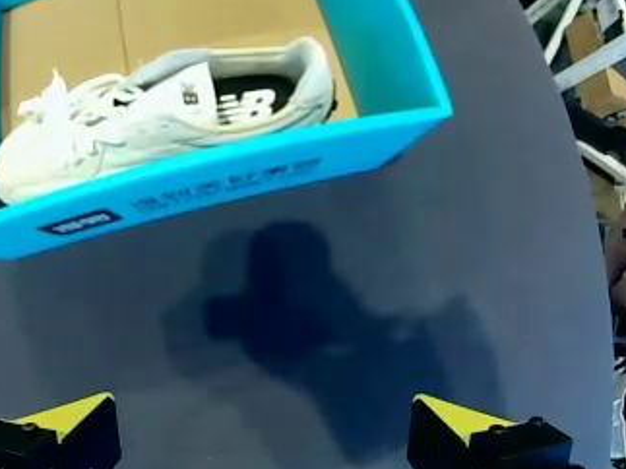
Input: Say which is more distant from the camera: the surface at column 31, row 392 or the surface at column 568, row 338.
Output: surface at column 568, row 338
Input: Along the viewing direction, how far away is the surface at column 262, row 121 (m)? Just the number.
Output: 0.272
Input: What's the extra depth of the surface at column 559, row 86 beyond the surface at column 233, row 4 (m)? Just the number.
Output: 0.671
